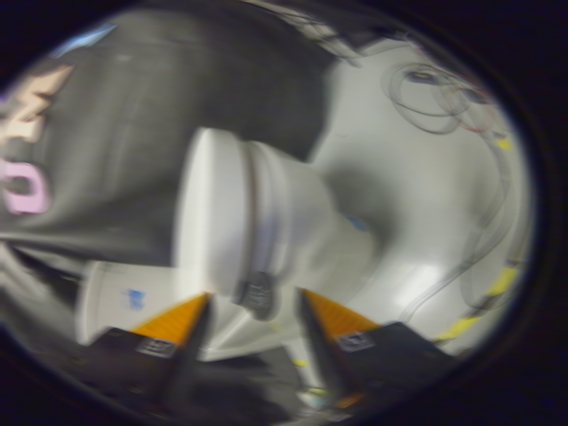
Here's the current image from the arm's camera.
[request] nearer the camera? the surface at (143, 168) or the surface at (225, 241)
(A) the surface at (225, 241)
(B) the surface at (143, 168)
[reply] (A) the surface at (225, 241)
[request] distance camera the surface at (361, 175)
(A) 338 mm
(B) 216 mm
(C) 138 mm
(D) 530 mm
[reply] (D) 530 mm
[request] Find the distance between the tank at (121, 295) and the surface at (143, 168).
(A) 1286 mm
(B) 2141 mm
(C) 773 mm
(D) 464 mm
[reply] (D) 464 mm
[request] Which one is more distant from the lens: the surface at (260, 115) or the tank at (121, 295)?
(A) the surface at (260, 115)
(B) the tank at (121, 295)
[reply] (A) the surface at (260, 115)
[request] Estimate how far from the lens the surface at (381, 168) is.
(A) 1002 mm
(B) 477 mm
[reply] (B) 477 mm
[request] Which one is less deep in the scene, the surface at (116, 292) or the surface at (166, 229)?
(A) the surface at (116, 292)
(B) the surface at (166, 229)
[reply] (A) the surface at (116, 292)
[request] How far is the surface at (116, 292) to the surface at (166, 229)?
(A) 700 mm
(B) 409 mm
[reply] (B) 409 mm
